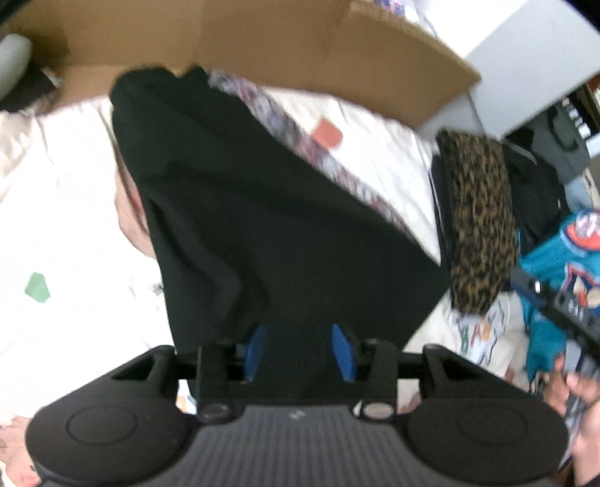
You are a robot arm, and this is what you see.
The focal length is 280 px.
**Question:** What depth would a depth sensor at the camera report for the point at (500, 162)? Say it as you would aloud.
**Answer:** forty-four centimetres

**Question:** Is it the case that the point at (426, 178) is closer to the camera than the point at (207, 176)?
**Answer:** no

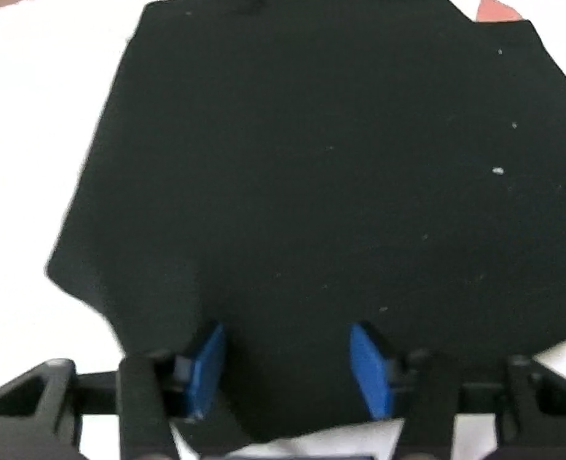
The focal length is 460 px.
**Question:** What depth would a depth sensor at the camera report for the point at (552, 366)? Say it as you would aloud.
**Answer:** twenty centimetres

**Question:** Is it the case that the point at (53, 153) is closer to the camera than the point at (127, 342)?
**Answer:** no

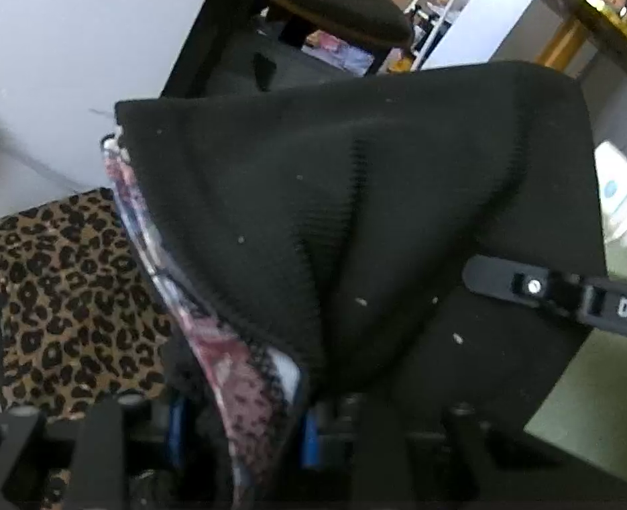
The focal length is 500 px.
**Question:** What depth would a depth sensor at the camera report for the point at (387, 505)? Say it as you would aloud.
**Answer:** six centimetres

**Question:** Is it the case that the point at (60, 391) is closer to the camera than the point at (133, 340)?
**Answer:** yes

